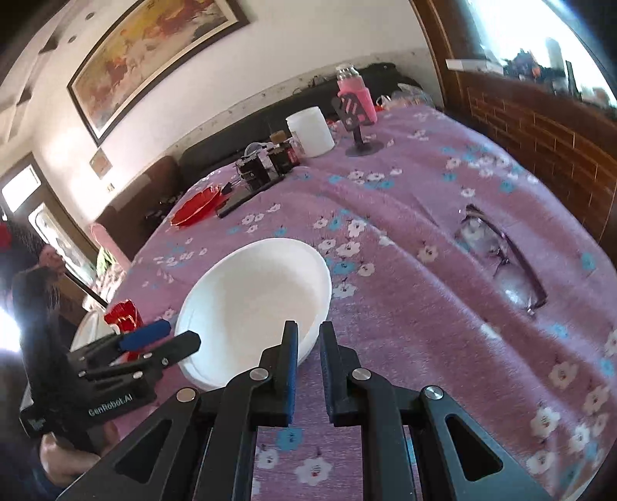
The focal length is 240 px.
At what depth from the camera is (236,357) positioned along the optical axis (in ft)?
0.563

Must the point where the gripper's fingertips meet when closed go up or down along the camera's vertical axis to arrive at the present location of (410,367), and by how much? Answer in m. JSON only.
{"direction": "down", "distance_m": 0.038}

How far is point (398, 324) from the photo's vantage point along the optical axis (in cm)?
17.9

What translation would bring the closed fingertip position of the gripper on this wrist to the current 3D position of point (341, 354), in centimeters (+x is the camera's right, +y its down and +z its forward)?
(1.4, -0.1, -3.8)

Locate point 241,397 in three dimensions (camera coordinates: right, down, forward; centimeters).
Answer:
(-2.0, 4.1, 6.4)

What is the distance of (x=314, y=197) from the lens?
36.4 cm

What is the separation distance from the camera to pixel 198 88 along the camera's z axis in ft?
4.379

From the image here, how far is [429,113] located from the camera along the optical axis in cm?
46.5

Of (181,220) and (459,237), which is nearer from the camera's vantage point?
(459,237)

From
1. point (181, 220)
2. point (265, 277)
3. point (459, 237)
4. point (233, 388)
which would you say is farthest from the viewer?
point (181, 220)

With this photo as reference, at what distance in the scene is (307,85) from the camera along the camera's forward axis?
4.435ft

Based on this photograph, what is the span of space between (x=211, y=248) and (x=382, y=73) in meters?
1.536

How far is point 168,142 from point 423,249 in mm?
2241

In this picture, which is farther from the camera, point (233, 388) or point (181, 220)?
point (181, 220)

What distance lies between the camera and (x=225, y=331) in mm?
186

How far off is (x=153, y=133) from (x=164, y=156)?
256mm

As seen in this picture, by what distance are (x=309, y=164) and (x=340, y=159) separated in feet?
0.238

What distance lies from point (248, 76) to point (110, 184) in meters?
1.942

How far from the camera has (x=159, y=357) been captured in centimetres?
13.6

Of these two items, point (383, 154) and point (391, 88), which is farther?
point (391, 88)

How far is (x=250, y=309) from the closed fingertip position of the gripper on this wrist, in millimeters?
74

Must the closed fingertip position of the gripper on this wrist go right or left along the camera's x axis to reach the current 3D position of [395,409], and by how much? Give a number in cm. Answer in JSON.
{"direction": "right", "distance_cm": 2.6}

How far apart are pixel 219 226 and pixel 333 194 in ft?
0.760

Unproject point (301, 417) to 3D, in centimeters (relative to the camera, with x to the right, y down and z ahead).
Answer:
(-0.2, 11.6, 15.5)

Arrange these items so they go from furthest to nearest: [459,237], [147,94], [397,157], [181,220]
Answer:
[147,94], [181,220], [397,157], [459,237]

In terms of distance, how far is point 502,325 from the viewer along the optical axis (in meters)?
0.133

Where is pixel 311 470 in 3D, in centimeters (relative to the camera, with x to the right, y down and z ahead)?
(0.5, 14.4, 12.1)
